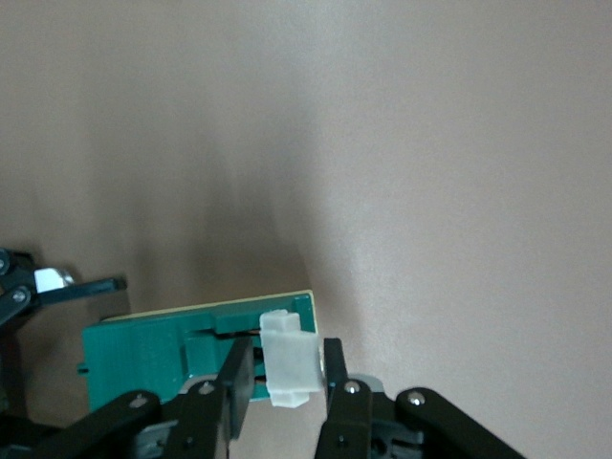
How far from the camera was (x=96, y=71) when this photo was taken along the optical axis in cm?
22.3

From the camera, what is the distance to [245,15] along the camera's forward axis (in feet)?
0.740

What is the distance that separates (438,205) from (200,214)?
0.467 ft

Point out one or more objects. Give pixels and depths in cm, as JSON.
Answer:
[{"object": "switch", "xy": [144, 355], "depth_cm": 18.4}]

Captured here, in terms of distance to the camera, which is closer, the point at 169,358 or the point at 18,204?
the point at 169,358

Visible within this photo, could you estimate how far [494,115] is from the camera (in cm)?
22.4

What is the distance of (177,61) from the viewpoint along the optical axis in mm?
224

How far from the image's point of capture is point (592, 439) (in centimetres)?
21.7

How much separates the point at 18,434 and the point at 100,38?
226 mm

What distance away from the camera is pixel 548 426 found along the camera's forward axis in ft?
0.711

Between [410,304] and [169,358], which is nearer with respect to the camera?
[169,358]

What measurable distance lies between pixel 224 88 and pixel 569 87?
0.211m

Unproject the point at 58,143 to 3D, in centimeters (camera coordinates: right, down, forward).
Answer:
(-15.1, -5.3, 22.1)

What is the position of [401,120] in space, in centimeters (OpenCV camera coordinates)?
(5.6, -6.7, 22.3)

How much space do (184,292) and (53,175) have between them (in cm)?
10.6

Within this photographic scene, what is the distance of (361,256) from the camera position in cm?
22.0

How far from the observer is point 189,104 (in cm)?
22.3
